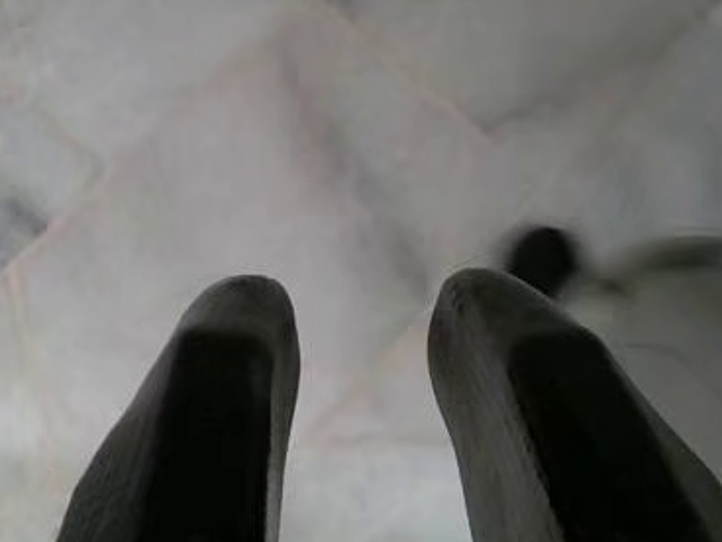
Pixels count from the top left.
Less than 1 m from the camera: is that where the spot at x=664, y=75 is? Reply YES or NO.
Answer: YES
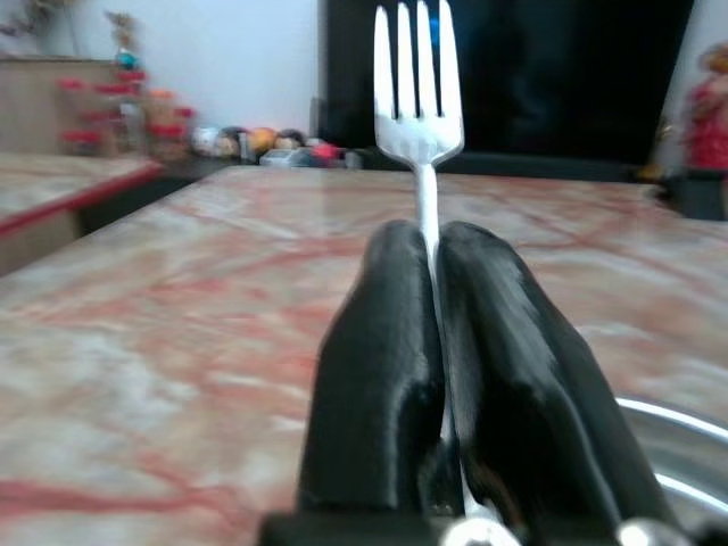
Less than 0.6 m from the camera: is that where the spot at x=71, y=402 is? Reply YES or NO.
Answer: YES
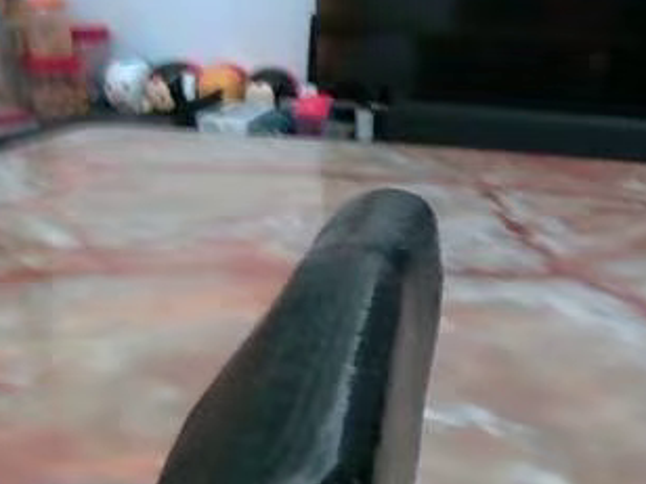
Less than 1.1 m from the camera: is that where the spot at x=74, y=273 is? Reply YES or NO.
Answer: YES
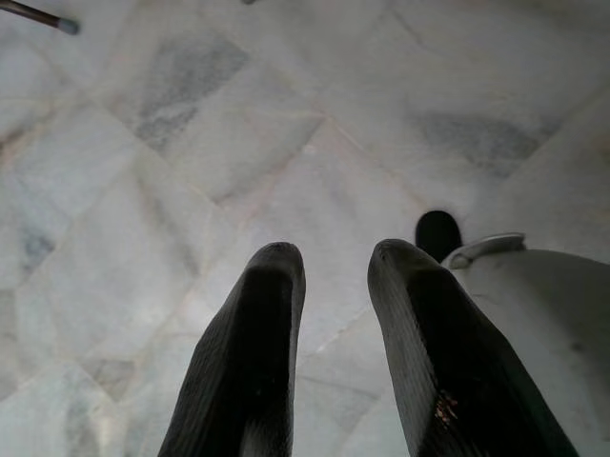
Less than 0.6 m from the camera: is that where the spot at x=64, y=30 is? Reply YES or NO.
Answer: NO
